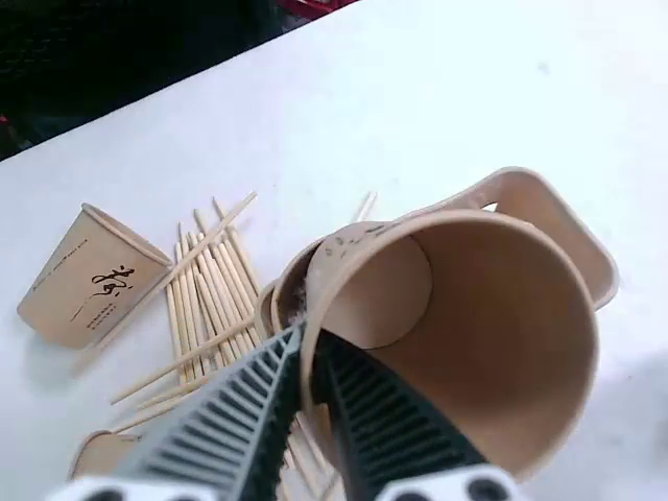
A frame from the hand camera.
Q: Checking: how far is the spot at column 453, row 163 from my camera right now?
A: 14.5 inches.
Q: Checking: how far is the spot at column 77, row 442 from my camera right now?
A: 13.0 inches.
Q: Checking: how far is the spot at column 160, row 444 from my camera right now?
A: 3.3 inches.
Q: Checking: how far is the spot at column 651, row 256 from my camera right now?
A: 13.8 inches.
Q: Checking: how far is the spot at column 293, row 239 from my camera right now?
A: 14.0 inches.
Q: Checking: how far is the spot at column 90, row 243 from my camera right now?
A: 11.8 inches.
